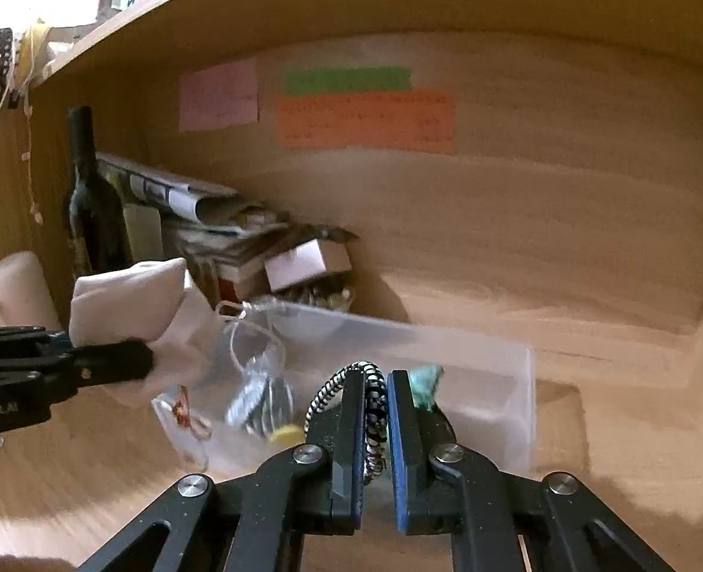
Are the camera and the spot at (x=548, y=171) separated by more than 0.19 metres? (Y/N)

Y

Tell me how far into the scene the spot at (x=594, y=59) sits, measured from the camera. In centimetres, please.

Approximately 23.8 centimetres.

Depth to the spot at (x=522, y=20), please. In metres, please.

Looks like 0.220 metres.

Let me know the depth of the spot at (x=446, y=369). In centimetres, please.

The depth is 30.7 centimetres.

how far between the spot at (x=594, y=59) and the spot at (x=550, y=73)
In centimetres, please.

It comes to 5.0 centimetres.

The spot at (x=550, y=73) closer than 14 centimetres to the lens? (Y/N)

N

